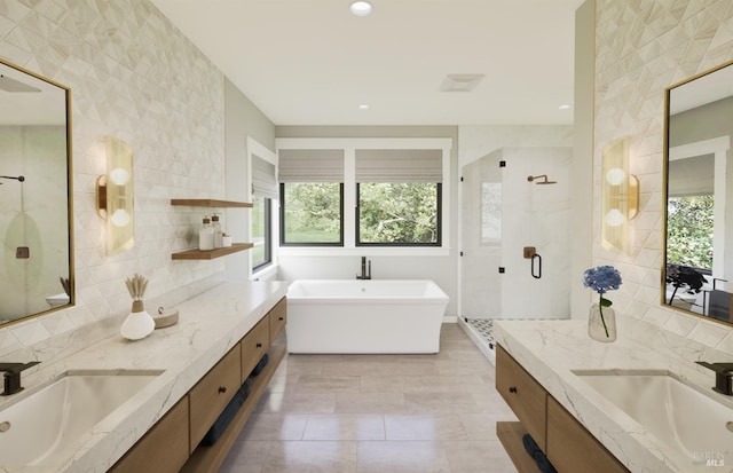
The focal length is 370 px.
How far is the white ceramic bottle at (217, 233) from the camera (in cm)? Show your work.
Edges: (215, 213), (219, 248)
Physical span ≈ 24.9 cm
Span in the image = √((219 - 215)² + (248 - 213)²) = 35 px
Depth = focal length · physical span / span in the image = 370 · 24.9 / 35 = 263.2 cm
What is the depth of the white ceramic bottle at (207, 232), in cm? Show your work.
Edges: (206, 217), (206, 250)
Physical span ≈ 22.7 cm
Span in the image = 250 - 217 = 33 px
Depth = focal length · physical span / span in the image = 370 · 22.7 / 33 = 254.5 cm
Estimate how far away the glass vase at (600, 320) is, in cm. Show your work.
Edges: (598, 303), (599, 341)
Physical span ≈ 16.1 cm
Span in the image = √((599 - 598)² + (341 - 303)²) = 38 px
Depth = focal length · physical span / span in the image = 370 · 16.1 / 38 = 156.8 cm
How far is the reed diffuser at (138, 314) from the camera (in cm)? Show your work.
Edges: (142, 275), (136, 340)
Physical span ≈ 28.4 cm
Span in the image = √((142 - 136)² + (340 - 275)²) = 65 px
Depth = focal length · physical span / span in the image = 370 · 28.4 / 65 = 161.7 cm
